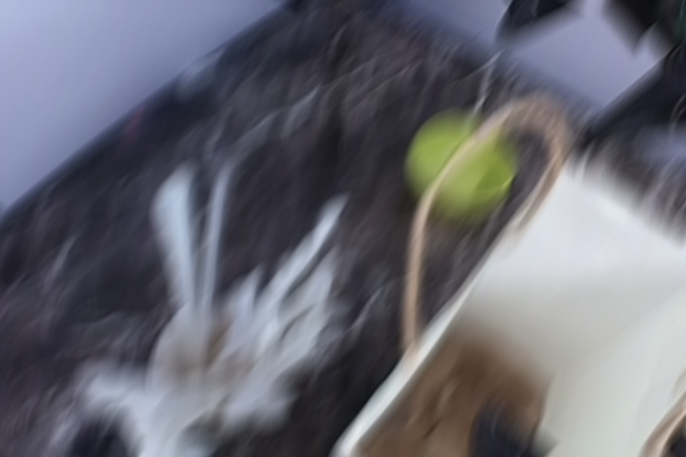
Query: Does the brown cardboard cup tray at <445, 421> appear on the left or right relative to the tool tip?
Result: right
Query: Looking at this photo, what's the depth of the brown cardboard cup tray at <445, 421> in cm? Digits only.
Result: 36.5
